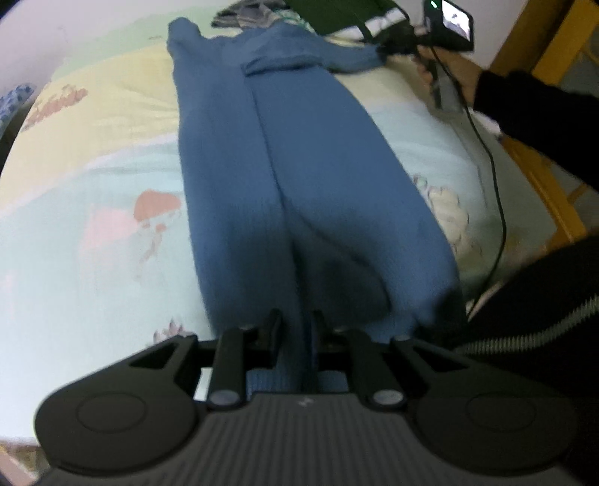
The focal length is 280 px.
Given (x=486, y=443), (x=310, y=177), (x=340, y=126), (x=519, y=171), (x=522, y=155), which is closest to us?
(x=486, y=443)

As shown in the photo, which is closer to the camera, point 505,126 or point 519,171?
point 505,126

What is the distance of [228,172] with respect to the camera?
21.1cm

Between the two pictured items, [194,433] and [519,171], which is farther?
[519,171]

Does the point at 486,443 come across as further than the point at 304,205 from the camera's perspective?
No

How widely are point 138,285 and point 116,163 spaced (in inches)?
5.34

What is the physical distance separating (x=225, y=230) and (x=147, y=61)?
0.380 meters

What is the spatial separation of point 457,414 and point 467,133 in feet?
1.447

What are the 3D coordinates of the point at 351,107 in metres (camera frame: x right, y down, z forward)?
(0.048, -0.158, 0.280)

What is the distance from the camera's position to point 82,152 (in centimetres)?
21.6

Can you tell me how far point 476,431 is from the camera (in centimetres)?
4.3

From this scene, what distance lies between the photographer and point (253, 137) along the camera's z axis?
23.1 cm

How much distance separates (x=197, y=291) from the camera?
17.9 cm

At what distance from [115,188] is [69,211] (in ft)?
0.174

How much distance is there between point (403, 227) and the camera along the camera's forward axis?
0.210 m

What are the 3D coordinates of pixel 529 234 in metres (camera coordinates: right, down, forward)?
(0.290, -0.021, 0.282)

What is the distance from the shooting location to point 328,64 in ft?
1.111

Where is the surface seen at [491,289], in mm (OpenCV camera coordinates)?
(180, 39, 231)

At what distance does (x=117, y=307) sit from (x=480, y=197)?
14.96 inches

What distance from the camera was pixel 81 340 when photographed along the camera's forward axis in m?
0.143

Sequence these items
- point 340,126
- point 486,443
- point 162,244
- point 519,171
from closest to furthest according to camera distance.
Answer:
point 486,443
point 162,244
point 340,126
point 519,171

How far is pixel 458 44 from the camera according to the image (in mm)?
274

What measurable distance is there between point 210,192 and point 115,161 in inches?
4.93
